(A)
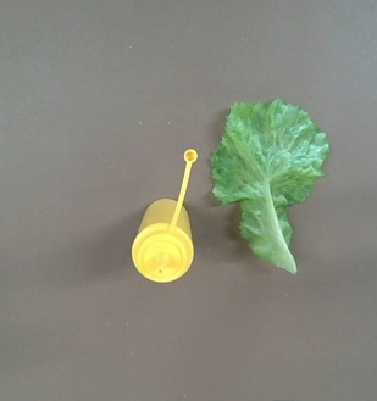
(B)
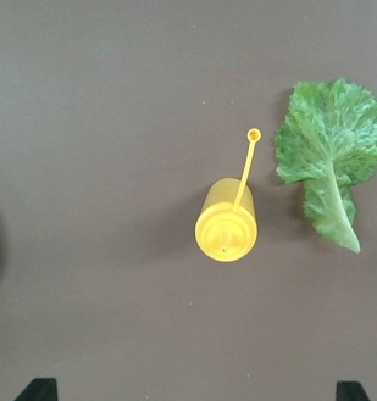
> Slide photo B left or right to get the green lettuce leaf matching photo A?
Left.
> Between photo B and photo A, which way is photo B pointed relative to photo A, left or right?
Left.
